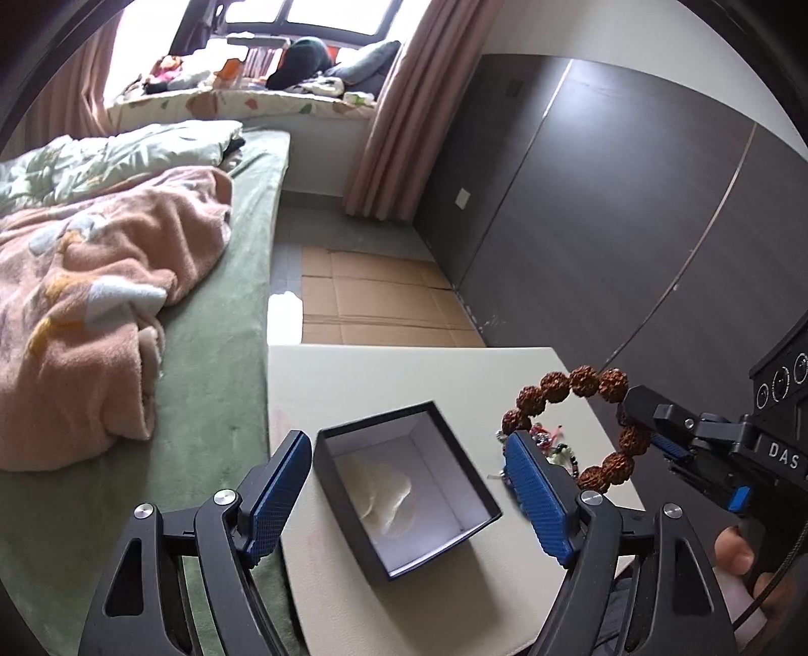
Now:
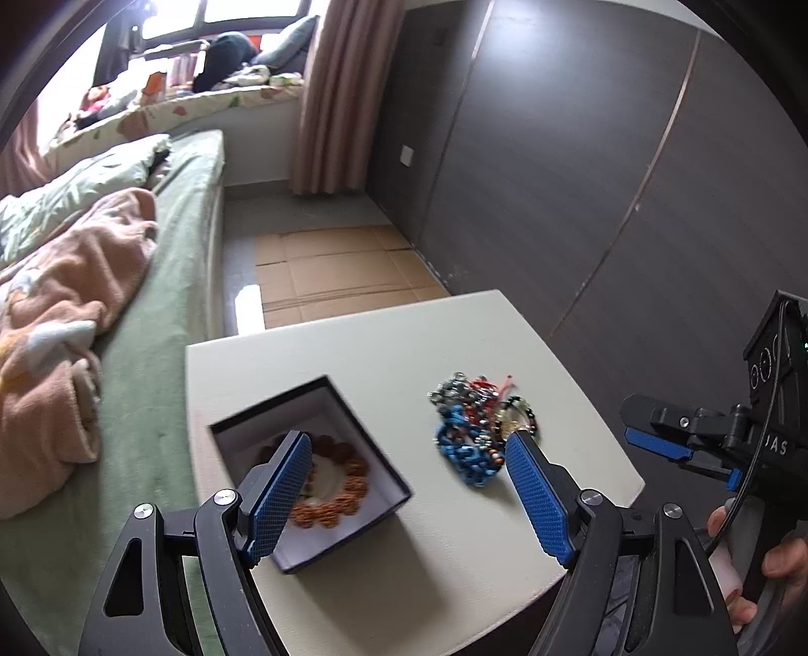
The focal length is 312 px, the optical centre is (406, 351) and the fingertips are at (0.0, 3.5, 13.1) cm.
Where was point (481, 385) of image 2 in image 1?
[538, 430]
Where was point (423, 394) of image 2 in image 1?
[492, 431]
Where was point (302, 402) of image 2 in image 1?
[397, 423]
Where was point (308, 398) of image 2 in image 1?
[405, 421]
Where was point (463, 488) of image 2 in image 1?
[520, 517]
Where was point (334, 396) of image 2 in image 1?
[436, 421]
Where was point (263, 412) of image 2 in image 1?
[364, 427]
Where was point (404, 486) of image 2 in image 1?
[495, 507]
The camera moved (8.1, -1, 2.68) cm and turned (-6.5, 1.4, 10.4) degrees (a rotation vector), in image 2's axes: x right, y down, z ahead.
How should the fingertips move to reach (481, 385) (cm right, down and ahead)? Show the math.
Same point in image 1: (538, 430)
Lens distortion: too large to triangulate
Depth by eye ~ 33.0 cm
Right of the camera ~ 8.1 cm
Down from the camera ~ 3.8 cm
Offset = (right, down, depth) - fingertips = (8.1, 3.8, 33.0) - (0.0, 3.5, 13.1) = (8.1, 0.3, 19.9) cm
If I closed now, would that point be between the fingertips? no
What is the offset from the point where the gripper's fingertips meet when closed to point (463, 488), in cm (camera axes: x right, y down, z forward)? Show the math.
Same point in image 1: (520, 517)
Lens distortion: too large to triangulate
Depth by eye ~ 25.5 cm
Right of the camera ~ 5.0 cm
Down from the camera ~ 12.2 cm
Offset = (right, down, depth) - fingertips = (5.0, 12.2, 25.5) - (0.0, 3.5, 13.1) = (5.0, 8.7, 12.4) cm
If I closed now, would that point be between the fingertips? no
